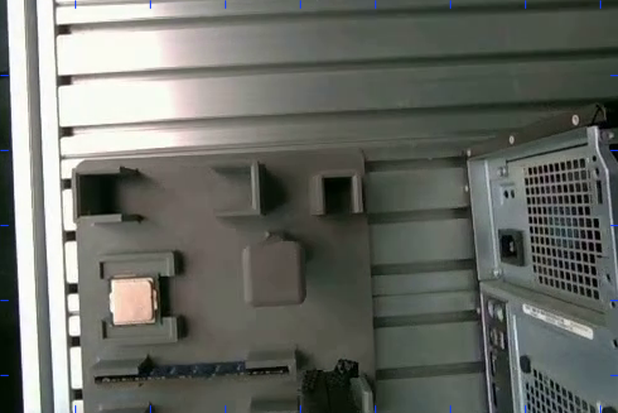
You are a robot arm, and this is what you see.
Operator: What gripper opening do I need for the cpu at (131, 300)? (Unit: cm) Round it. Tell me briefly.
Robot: Around 3 cm across.
